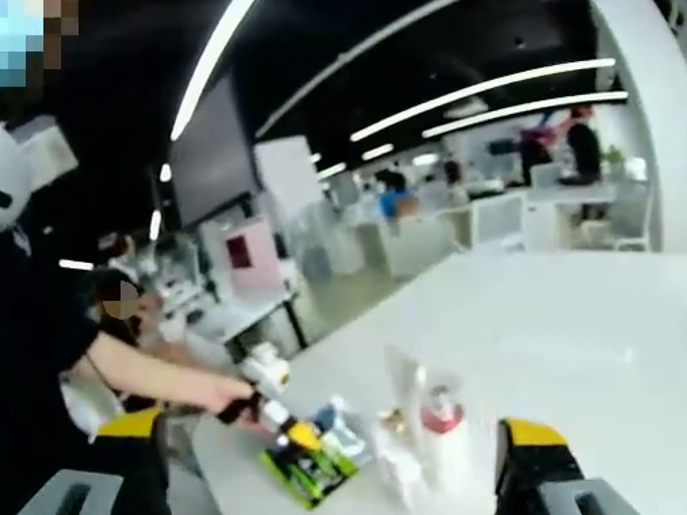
In this image, is the green tray seen at x=308, y=470 over 0.47 meters away from the camera?
1. No
2. Yes
1. No
I want to know how far the spot at pixel x=283, y=134 is from the camera.
1. 9.76 meters
2. 4.73 meters
2. 4.73 meters
Of the spot at pixel x=560, y=367 and the spot at pixel x=565, y=298, which lies nearer to the camera?
1. the spot at pixel x=565, y=298
2. the spot at pixel x=560, y=367
2. the spot at pixel x=560, y=367
Which has the larger distance to the camera, the spot at pixel x=320, y=266 or the spot at pixel x=366, y=286?
1. the spot at pixel x=366, y=286
2. the spot at pixel x=320, y=266
2. the spot at pixel x=320, y=266
checking depth order, the spot at pixel x=554, y=229 or the spot at pixel x=315, y=233 nearer the camera?
1. the spot at pixel x=554, y=229
2. the spot at pixel x=315, y=233
1. the spot at pixel x=554, y=229
If you stretched a string from the green tray seen at x=308, y=470 straight to the spot at pixel x=565, y=298, how long would it be?
1. 0.67 meters
2. 0.95 meters
1. 0.67 meters
